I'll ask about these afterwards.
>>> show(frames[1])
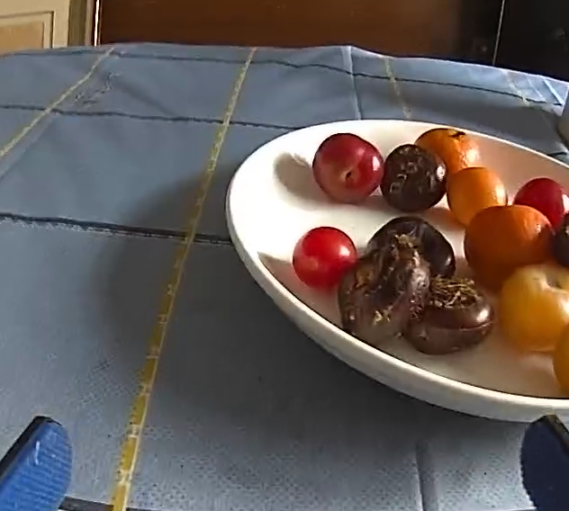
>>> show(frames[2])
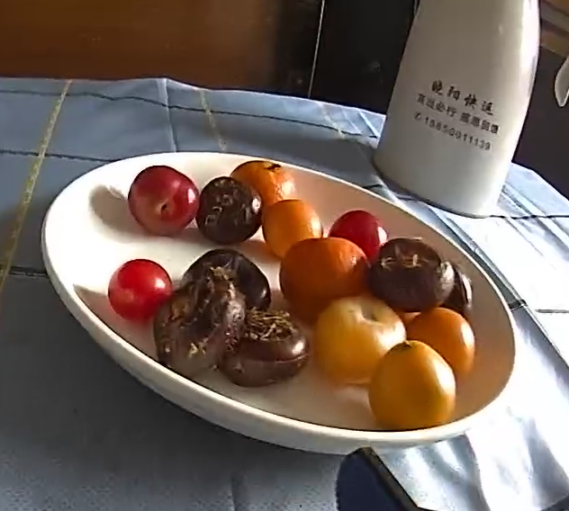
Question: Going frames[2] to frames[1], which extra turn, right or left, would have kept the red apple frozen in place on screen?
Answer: right

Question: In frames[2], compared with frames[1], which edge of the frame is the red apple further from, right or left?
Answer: right

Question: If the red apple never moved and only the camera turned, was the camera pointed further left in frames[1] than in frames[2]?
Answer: yes

